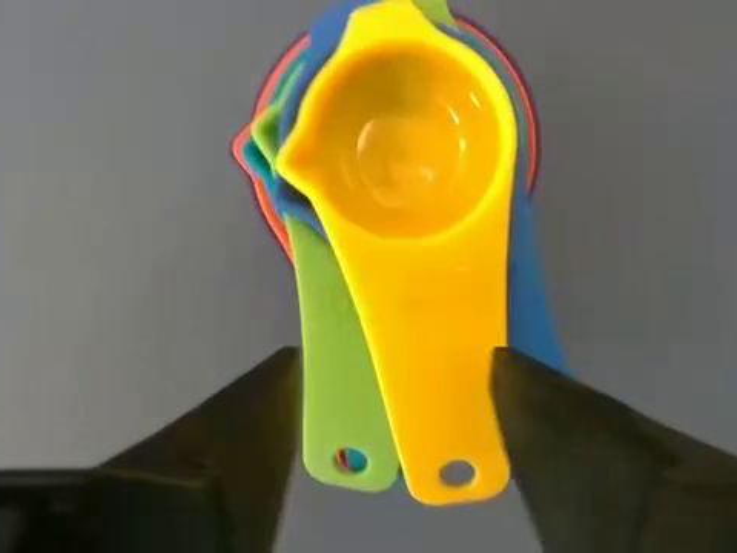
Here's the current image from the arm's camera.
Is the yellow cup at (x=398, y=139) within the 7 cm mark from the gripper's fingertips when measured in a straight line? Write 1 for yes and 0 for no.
1
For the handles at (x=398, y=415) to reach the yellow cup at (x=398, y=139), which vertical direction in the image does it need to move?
up
